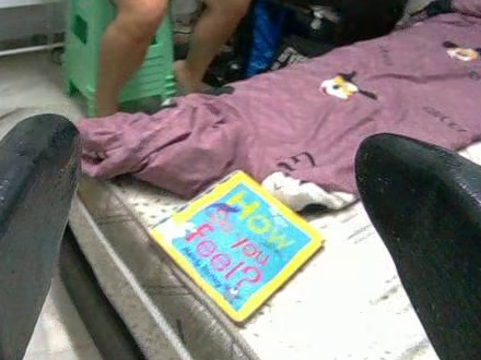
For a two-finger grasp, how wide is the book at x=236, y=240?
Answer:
6.5 in
